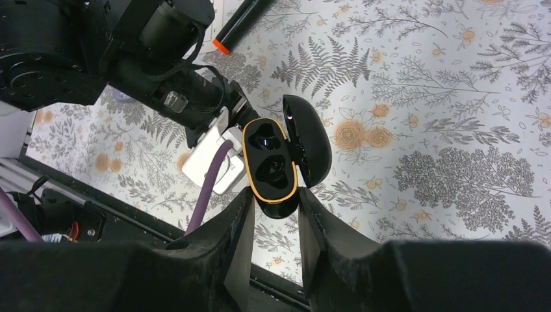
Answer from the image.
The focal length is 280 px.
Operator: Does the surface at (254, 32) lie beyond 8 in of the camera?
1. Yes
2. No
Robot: 1. Yes
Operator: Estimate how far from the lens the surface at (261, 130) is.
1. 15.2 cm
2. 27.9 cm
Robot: 1. 15.2 cm
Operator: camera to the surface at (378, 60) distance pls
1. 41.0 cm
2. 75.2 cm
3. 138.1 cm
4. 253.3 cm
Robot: 1. 41.0 cm
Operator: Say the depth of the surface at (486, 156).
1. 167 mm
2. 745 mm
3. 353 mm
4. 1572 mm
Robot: 3. 353 mm
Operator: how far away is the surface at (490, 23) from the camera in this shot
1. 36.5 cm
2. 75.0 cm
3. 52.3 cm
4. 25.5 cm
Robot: 1. 36.5 cm
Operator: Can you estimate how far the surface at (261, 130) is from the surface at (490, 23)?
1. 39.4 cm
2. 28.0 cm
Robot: 1. 39.4 cm
